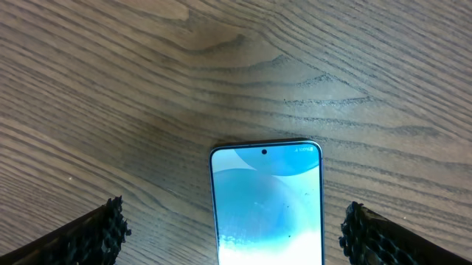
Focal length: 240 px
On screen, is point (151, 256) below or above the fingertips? below
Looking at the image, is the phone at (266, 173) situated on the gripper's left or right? right
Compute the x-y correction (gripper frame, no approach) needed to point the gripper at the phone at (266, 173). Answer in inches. right: 0.8, then down: 1.0
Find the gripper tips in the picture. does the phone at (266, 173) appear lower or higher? higher
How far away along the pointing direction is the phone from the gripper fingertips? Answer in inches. 2.5
